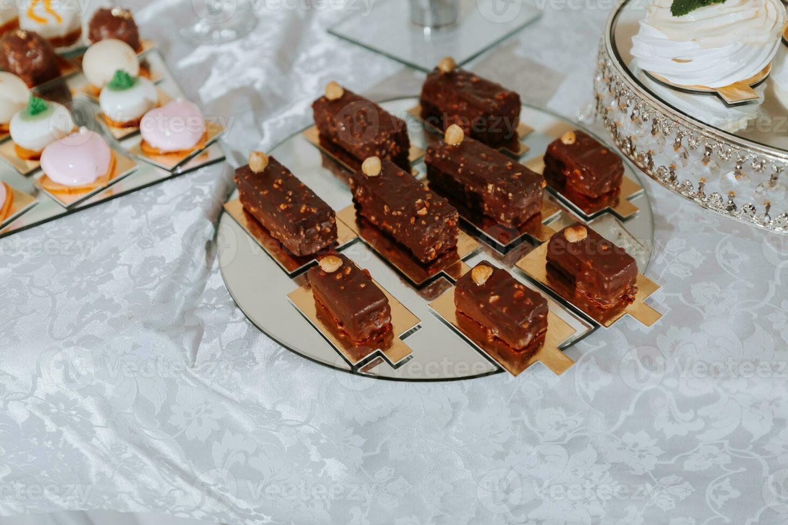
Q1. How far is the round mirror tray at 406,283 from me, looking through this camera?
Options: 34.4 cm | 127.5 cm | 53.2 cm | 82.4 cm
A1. 82.4 cm

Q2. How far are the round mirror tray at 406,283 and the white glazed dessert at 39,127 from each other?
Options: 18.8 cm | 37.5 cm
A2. 37.5 cm

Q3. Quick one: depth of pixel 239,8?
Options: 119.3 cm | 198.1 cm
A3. 119.3 cm

